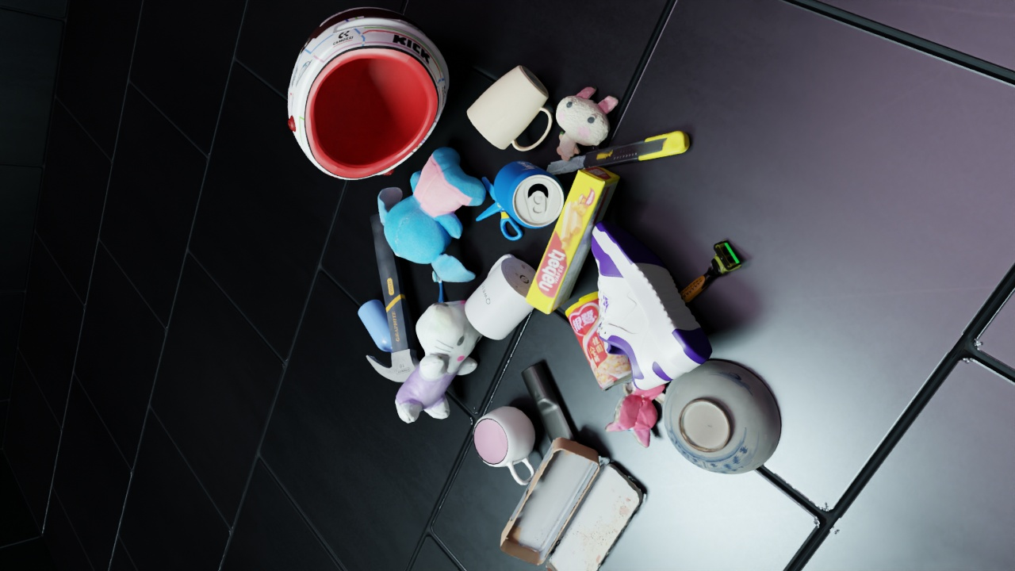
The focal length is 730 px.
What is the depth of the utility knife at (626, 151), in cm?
100.7
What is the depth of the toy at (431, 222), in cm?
118.7
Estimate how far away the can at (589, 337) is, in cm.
99.8
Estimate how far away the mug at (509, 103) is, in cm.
107.7
